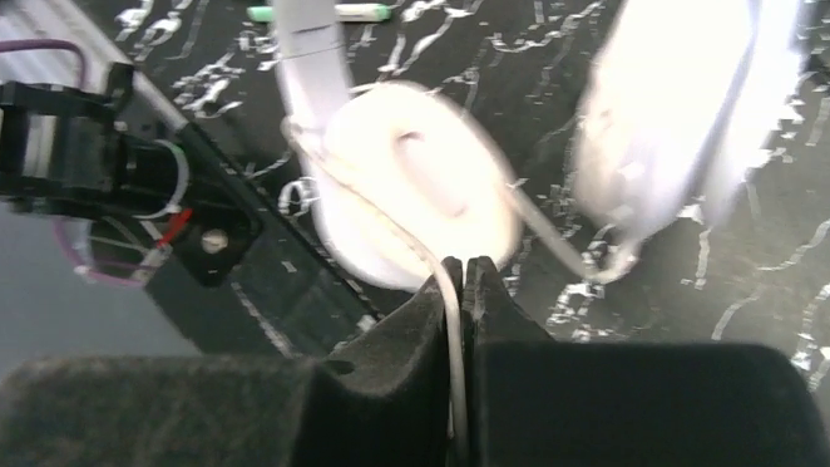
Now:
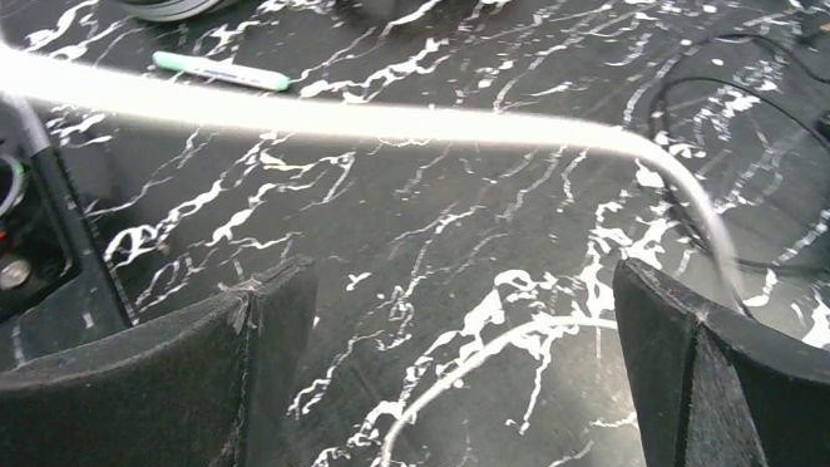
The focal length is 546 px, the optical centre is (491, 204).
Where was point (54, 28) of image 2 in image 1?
[138, 4]
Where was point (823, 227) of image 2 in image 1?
out of view
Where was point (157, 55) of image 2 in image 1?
[250, 11]
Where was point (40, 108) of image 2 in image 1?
[163, 86]
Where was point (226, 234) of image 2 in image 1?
hidden
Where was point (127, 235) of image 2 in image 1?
[293, 187]
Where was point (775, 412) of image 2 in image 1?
on the gripper
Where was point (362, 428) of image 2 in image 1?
[558, 309]
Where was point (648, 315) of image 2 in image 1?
on the gripper
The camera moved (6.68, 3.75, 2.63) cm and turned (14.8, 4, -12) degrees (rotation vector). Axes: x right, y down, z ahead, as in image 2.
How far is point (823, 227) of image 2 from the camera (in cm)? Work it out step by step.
Same point in image 1: out of view, so can't triangulate
Depth ≈ 31.5 cm
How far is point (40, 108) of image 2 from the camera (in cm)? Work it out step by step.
Same point in image 1: (163, 86)
Lens distortion: small
With the camera's turn undone = (163, 86) rotated by (-14.8, -4, 12) degrees = (141, 156)
Disparity in x = 141 − 40 = 101 px
Pixels from centre = 141 − 491 = -350 px
Depth = (focal length × move right − pixels from centre × move ahead) ÷ disparity = (546 × 6.68 − (-350) × 2.63) ÷ 101 = (3647.28 − (-920.5)) ÷ 101 = 4567.78 ÷ 101 = 45.2 cm
